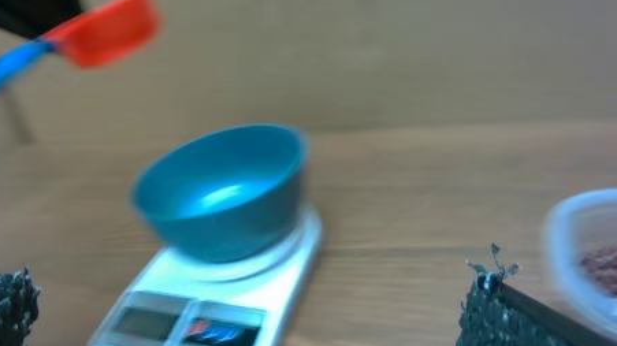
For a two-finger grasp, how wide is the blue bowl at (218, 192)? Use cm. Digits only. 13.2
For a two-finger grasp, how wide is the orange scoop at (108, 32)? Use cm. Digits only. 3.0
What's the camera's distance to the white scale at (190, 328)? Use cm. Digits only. 34.7
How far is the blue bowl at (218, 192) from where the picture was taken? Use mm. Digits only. 480
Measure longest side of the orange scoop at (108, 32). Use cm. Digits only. 5.9
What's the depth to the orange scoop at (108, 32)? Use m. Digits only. 0.252
